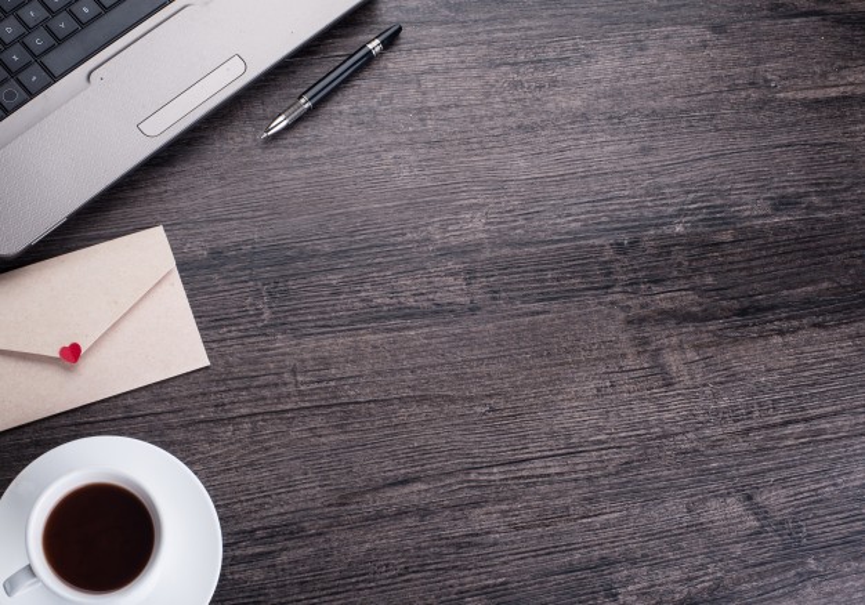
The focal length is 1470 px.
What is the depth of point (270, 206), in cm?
110.3
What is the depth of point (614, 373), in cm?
111.9
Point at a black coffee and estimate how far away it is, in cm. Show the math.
Position in the image: (98, 538)
Opposite edges: (50, 564), (147, 511)
Span in the image = sqrt((147 - 50)^2 + (564 - 511)^2) = 111 px
Physical span ≈ 7.6 cm
Distance from the camera = focal length * physical span / span in the image = 1470 * 7.6 / 111 = 100.6 cm
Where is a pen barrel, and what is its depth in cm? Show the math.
Position in the image: (339, 75)
Opposite edges: (307, 100), (371, 50)
Span in the image = sqrt((371 - 307)^2 + (100 - 50)^2) = 81 px
Physical span ≈ 6.2 cm
Distance from the camera = focal length * physical span / span in the image = 1470 * 6.2 / 81 = 112.5 cm
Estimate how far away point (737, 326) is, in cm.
114.5
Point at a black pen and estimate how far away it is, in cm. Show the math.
Position in the image: (333, 80)
Opposite edges: (261, 137), (401, 25)
Span in the image = sqrt((401 - 261)^2 + (137 - 25)^2) = 179 px
Physical span ≈ 13.7 cm
Distance from the camera = focal length * physical span / span in the image = 1470 * 13.7 / 179 = 112.5 cm
